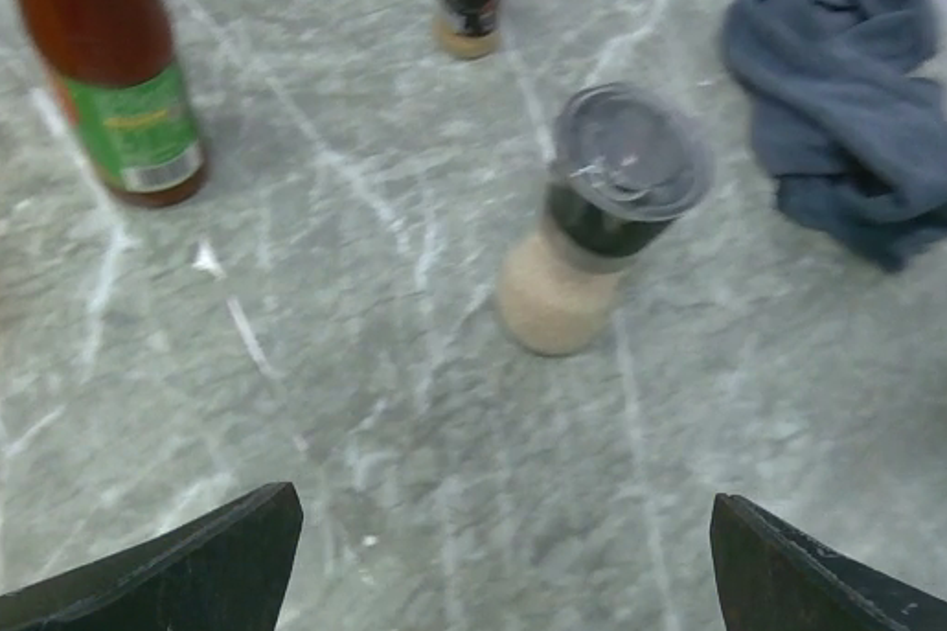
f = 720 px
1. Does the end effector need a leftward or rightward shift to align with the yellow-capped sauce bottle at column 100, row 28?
It's left for the yellow-capped sauce bottle at column 100, row 28.
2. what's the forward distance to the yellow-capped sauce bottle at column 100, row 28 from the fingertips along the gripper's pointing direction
Around 0.191 m forward.
